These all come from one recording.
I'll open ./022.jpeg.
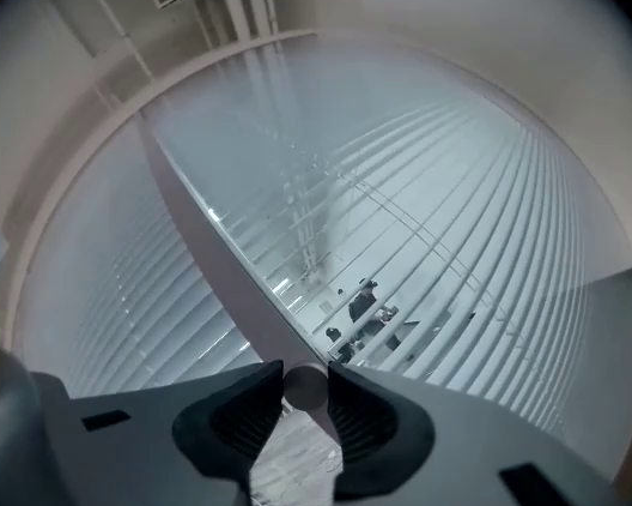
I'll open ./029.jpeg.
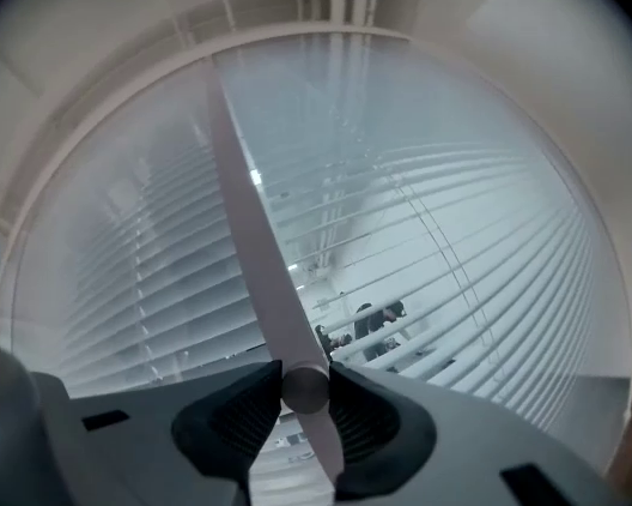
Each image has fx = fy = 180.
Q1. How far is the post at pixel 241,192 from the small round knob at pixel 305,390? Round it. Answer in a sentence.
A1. distance from the post at pixel 241,192 to the small round knob at pixel 305,390 is roughly 7 inches

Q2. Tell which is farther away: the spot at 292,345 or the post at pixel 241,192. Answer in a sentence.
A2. Of the two, the spot at 292,345 and the post at pixel 241,192, the farther is the post at pixel 241,192.

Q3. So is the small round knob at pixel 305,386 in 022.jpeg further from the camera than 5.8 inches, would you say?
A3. No

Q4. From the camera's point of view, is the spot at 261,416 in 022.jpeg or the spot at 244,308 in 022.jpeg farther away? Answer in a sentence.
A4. Given the spot at 244,308 in 022.jpeg and the spot at 261,416 in 022.jpeg, the farther one from the lens is the spot at 244,308 in 022.jpeg.

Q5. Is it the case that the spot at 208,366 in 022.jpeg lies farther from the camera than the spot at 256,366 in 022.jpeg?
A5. Yes

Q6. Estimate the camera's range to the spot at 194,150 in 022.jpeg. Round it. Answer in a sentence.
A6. The picture puts the spot at 194,150 in 022.jpeg at a depth of 10 inches.

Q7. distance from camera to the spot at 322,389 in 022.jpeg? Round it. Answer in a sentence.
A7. Along the camera's viewing axis, the spot at 322,389 in 022.jpeg is 4 inches out.

